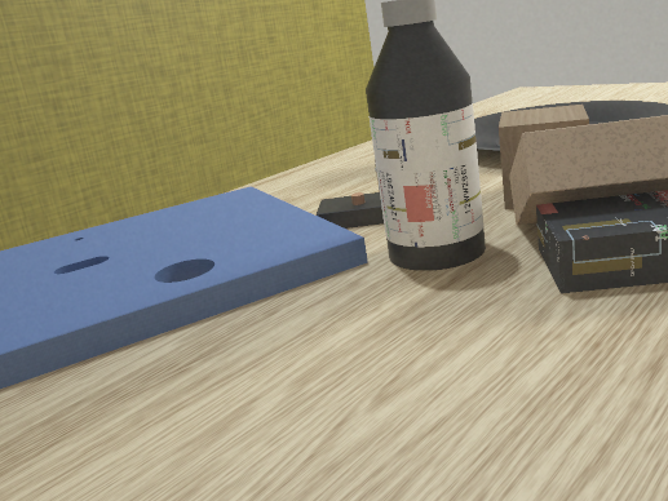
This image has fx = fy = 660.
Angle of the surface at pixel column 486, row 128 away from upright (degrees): 74
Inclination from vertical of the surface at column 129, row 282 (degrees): 90
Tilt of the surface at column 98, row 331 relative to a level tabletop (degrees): 89
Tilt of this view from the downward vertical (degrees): 70
